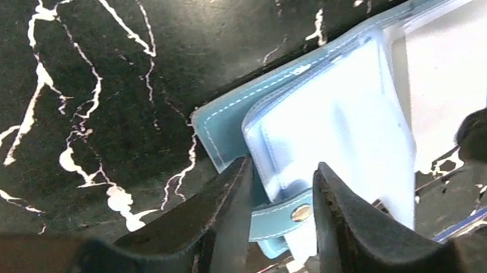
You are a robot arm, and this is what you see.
The holder at [374, 105] is positioned to the gripper's right.
The holder at [374, 105] lies ahead of the gripper tips, along the gripper axis, by four centimetres.
